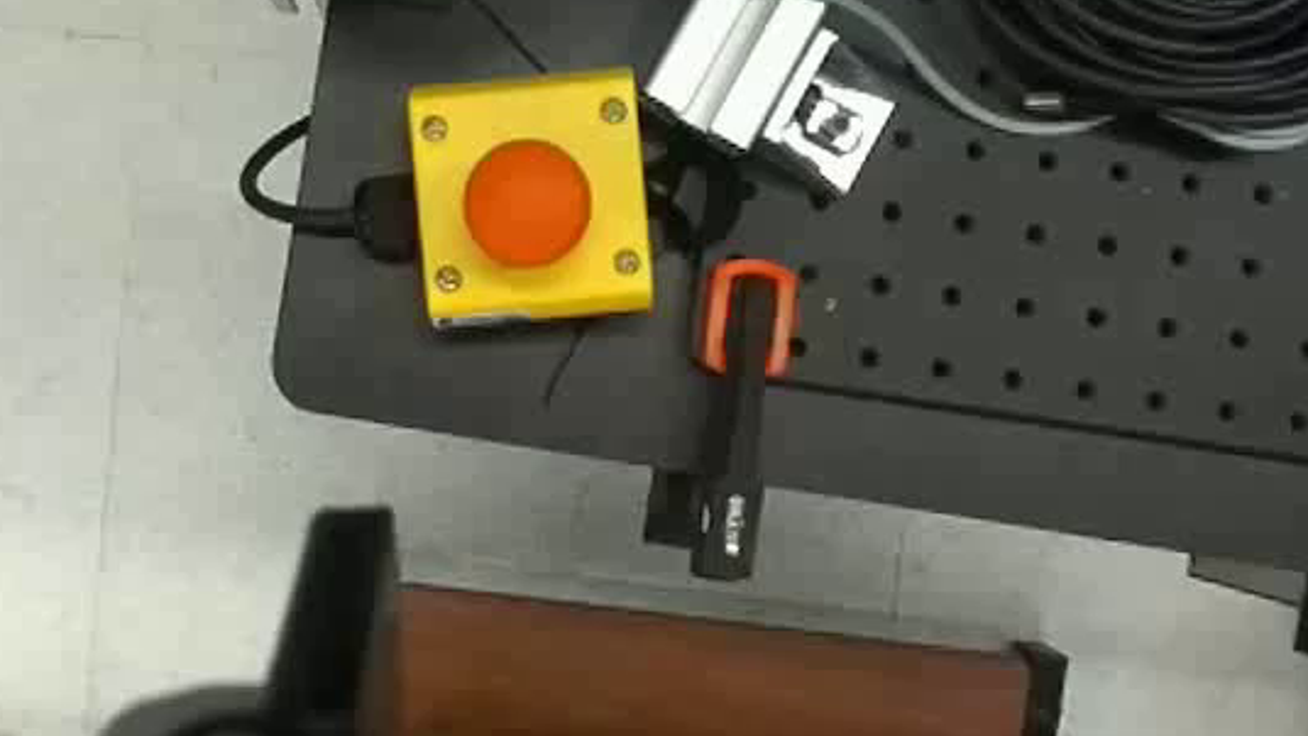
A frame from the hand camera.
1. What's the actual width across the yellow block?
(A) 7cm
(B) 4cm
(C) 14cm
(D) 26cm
(A) 7cm
